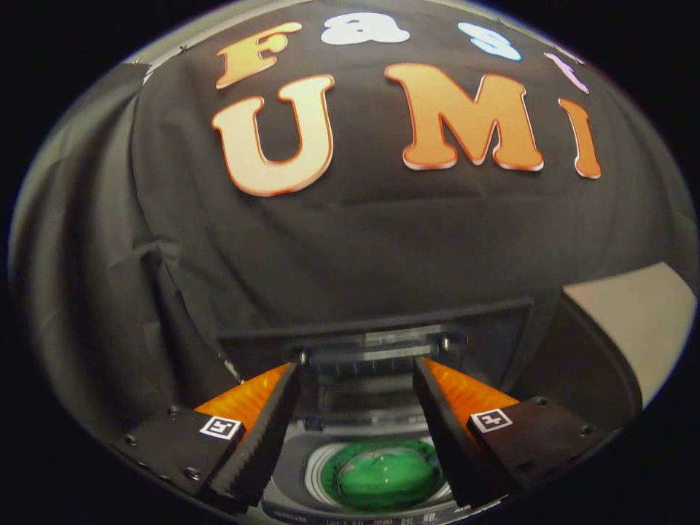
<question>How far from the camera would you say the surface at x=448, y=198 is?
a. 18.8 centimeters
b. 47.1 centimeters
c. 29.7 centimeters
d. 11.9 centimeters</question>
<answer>b</answer>
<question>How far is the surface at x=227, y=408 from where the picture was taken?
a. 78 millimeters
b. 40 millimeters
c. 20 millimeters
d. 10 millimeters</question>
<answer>a</answer>
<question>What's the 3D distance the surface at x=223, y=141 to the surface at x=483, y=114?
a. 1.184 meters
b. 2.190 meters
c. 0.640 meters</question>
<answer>c</answer>
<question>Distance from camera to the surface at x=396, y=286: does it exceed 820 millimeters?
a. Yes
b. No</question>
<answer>b</answer>
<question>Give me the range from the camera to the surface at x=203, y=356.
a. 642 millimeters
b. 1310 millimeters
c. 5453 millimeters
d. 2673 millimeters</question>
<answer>a</answer>
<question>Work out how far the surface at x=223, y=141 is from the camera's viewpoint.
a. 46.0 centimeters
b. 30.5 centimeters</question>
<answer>a</answer>
